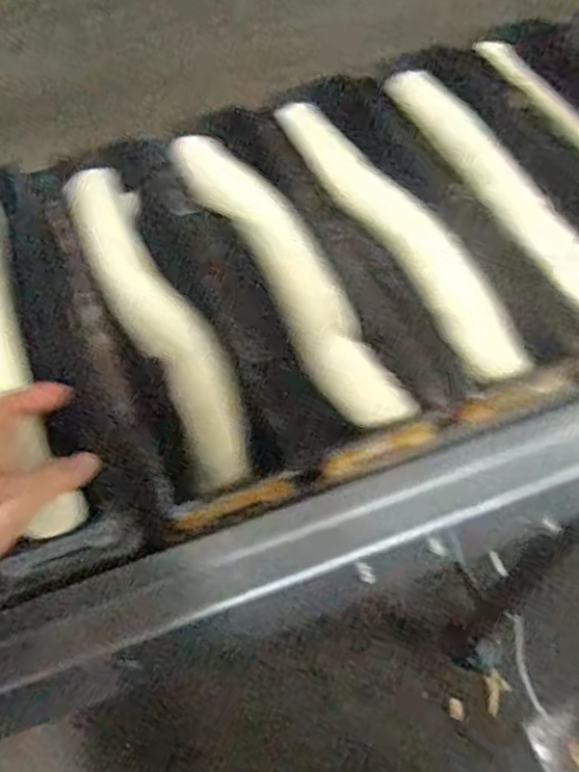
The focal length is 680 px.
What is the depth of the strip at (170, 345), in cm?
57.2
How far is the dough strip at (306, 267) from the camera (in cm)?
57.3
